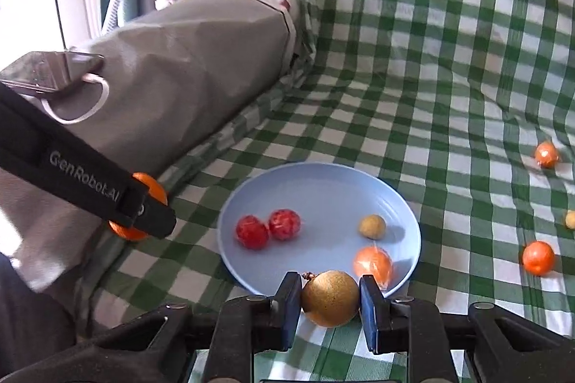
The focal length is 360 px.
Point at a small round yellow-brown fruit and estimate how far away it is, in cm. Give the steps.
Pixel: (330, 295)
Edge pixels: (330, 270), (330, 327)
Size in pixels = 327 − 270 = 57 px
Actual size ≈ 2.1 cm
Depth = focal length × actual size / size in pixels = 360 × 2.1 / 57 = 13.3 cm
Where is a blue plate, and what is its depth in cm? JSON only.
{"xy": [330, 197], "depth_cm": 39.9}
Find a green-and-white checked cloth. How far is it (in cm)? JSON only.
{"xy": [478, 25], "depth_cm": 55.5}
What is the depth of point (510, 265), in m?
0.350
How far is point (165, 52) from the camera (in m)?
0.371
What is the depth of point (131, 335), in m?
0.073
